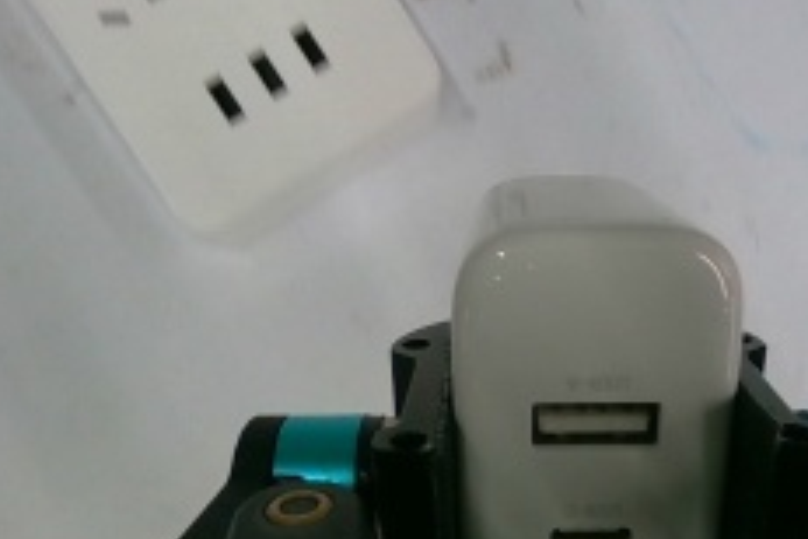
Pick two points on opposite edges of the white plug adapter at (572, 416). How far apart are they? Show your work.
Actual size ~ 3.2 cm
Edge pixels: (456, 416), (729, 416)
Apparent size = 729 - 456 = 273 px
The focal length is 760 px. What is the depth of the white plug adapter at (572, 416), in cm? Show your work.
Depth = focal length * actual size / apparent size = 760 * 3.2 / 273 = 8.9 cm
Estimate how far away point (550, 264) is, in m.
0.08
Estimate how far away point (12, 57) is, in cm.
23.1
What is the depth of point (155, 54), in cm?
20.9
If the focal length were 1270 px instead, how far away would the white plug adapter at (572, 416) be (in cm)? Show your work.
Depth = focal length * actual size / apparent size = 1270 * 3.2 / 273 = 14.9 cm
